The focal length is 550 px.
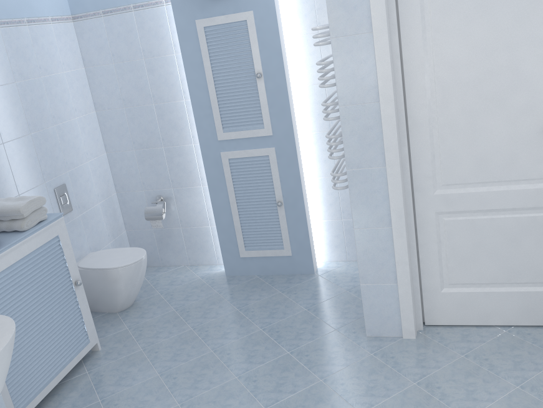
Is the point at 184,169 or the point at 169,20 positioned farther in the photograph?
the point at 184,169

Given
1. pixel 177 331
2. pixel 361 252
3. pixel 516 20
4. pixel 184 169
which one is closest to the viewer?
pixel 516 20

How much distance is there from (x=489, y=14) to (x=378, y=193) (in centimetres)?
100

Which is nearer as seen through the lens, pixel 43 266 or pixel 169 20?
pixel 43 266

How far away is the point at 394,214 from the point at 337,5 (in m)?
1.08

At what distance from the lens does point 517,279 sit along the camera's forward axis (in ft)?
9.66

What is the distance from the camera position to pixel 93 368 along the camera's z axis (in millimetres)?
3329

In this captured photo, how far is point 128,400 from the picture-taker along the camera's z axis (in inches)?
117

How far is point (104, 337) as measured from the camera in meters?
3.66

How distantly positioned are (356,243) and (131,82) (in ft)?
7.19

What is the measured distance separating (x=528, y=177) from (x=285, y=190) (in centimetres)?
164

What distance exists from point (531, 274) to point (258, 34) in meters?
2.17

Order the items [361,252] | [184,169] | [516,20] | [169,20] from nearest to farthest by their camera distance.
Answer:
[516,20]
[361,252]
[169,20]
[184,169]

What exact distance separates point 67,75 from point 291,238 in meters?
1.99

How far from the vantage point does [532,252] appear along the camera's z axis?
287 centimetres

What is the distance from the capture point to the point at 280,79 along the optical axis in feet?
11.8

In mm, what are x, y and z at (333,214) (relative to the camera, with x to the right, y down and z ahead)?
(454, 80, 4056)

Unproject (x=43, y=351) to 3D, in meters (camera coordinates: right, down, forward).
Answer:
(-1.23, 0.80, 3.04)

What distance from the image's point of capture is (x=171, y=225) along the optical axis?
447cm

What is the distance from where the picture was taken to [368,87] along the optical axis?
2.69 metres

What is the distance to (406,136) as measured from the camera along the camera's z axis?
2.81m

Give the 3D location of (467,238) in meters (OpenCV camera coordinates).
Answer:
(1.05, 0.18, 2.94)

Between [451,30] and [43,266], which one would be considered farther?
[43,266]
